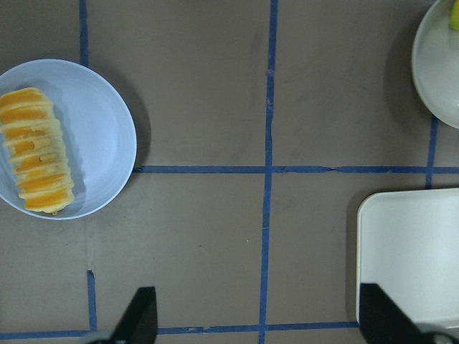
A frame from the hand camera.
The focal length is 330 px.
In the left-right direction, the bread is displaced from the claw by 25 centimeters left.
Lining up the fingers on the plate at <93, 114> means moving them 19 centimeters left and 10 centimeters up.
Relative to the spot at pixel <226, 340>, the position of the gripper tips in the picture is higher.
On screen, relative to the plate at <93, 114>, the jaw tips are lower.
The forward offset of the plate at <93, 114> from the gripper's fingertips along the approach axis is 29 centimeters.
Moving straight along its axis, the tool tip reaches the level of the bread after 24 centimeters.
